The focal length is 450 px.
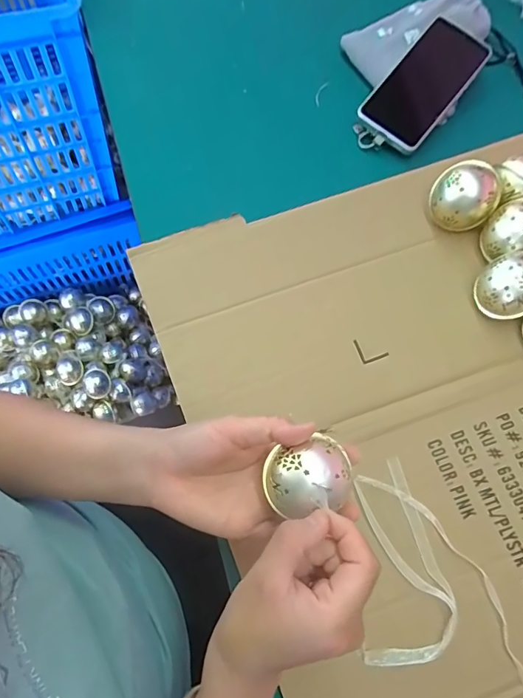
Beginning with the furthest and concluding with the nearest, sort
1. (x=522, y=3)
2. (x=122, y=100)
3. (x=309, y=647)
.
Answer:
(x=122, y=100)
(x=522, y=3)
(x=309, y=647)

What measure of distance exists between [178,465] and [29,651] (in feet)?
0.473

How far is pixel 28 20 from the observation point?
593 mm

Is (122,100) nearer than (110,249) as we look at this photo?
Yes

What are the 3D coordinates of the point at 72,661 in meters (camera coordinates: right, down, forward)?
(-0.124, 0.204, 0.257)

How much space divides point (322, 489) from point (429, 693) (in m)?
0.224

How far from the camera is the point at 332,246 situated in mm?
495

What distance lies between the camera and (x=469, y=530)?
390mm

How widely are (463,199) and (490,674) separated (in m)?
0.424

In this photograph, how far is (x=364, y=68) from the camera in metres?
0.631

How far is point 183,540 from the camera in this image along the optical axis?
18.96 inches

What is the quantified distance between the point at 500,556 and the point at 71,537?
1.204ft

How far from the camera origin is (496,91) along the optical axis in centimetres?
61.1

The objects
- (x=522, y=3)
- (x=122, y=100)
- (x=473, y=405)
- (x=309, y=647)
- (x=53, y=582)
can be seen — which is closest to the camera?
(x=309, y=647)

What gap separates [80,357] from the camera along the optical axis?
1000 millimetres

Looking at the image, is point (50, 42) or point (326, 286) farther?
point (50, 42)

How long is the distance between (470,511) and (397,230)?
0.958ft

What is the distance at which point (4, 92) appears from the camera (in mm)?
675

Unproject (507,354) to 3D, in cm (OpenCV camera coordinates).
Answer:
(23.7, 1.0, 46.1)

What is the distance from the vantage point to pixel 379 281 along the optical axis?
19.07 inches

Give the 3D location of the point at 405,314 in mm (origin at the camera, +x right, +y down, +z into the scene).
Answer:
(141, -30, 470)

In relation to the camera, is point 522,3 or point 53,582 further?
point 522,3

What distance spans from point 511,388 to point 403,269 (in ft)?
0.517
